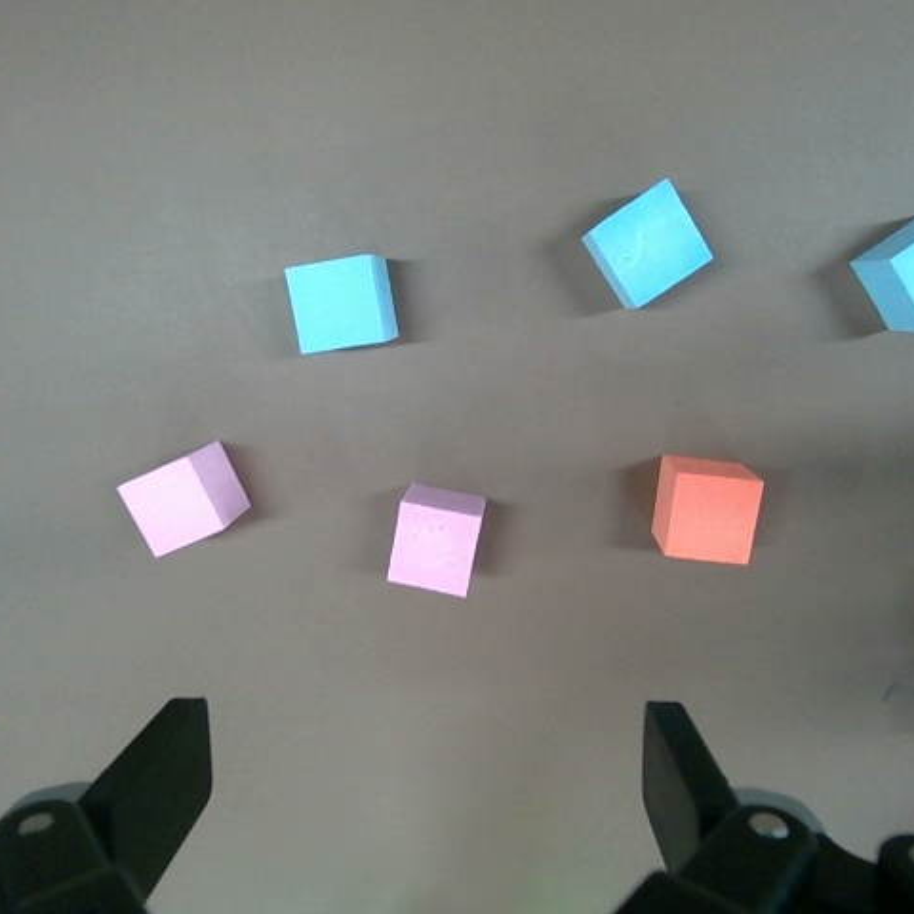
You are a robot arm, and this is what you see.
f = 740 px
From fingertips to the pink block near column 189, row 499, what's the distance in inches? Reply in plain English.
16.8in, roughly.

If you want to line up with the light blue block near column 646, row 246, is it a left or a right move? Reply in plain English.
That's right.

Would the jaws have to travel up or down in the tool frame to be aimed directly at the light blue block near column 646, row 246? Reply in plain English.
Move the gripper up.

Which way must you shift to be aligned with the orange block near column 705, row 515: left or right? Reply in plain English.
I'm going with right.

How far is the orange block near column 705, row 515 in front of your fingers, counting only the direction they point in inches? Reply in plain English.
The orange block near column 705, row 515: 13.9in.

